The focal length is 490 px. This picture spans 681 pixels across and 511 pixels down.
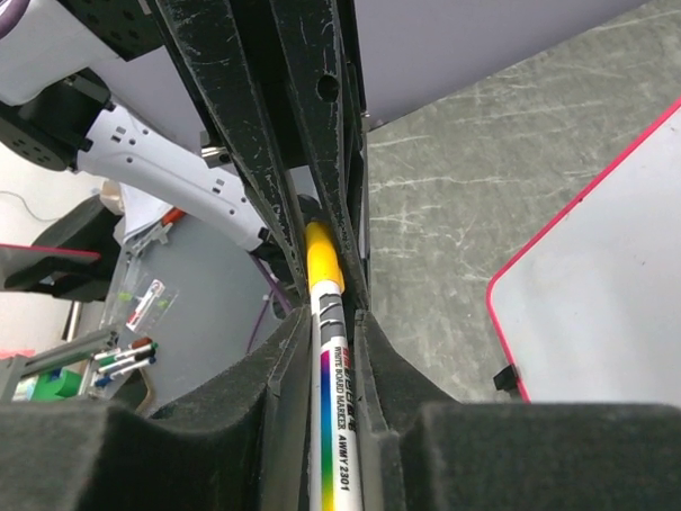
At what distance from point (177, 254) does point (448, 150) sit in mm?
528

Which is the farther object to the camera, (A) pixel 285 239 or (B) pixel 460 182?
(B) pixel 460 182

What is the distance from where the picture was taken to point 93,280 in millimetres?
1178

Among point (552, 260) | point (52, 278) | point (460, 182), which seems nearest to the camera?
point (552, 260)

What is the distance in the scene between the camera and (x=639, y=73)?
549 millimetres

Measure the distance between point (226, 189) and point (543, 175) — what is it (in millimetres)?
355

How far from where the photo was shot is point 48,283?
3.883ft

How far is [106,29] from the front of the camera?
0.287 meters

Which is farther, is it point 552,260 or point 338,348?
point 552,260

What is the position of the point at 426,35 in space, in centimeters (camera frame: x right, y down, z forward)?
(11.8, -30.4, 67.2)

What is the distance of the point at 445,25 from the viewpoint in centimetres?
66.1

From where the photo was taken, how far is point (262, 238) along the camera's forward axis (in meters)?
0.524

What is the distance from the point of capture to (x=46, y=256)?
3.588ft

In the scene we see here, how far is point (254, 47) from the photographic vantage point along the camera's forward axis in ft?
0.579

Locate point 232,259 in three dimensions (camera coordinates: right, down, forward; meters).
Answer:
(-0.175, 0.006, 0.799)

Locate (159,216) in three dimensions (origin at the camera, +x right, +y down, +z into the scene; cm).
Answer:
(-35.6, -7.6, 96.8)

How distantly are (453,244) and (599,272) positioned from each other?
0.700ft

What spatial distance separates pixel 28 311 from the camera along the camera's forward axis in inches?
92.26

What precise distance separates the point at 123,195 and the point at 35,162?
63.3 cm

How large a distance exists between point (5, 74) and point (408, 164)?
46.9 cm

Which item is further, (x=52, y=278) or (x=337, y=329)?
(x=52, y=278)

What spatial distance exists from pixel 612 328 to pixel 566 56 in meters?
0.420

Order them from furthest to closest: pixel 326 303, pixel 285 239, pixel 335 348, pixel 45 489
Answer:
pixel 285 239
pixel 326 303
pixel 335 348
pixel 45 489
